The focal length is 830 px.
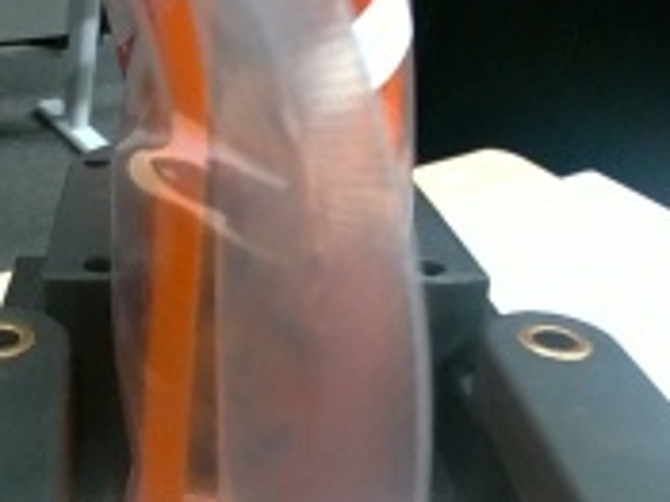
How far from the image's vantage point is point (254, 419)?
0.241 ft

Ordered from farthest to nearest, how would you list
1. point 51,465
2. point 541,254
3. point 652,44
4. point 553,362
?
point 652,44 → point 541,254 → point 553,362 → point 51,465

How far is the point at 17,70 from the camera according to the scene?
2.170 metres

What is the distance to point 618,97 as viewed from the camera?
1123 mm

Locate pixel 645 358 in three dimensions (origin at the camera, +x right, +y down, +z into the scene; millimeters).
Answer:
(160, 57, 477)

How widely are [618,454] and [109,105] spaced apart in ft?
7.052

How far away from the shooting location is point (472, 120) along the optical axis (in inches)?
53.64

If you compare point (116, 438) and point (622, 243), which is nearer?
point (116, 438)

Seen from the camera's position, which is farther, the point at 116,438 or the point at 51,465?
the point at 116,438

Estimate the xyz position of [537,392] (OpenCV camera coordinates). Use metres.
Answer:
(0.016, 0.012, 0.074)

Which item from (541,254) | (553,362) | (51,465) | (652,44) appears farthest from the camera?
(652,44)

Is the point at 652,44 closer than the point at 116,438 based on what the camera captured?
No

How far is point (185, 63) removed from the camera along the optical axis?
0.072 metres

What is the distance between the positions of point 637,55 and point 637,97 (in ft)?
0.172

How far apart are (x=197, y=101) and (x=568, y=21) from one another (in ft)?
3.956

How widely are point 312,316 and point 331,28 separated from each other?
0.079 feet

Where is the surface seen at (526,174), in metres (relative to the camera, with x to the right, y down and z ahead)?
(0.137, -0.057, 0.650)

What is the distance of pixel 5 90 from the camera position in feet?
6.725

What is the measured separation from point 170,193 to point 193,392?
18 millimetres

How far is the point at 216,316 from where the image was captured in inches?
2.86

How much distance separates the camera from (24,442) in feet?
0.199

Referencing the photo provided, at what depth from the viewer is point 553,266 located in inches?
21.23

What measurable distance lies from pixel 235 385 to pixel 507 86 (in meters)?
1.278
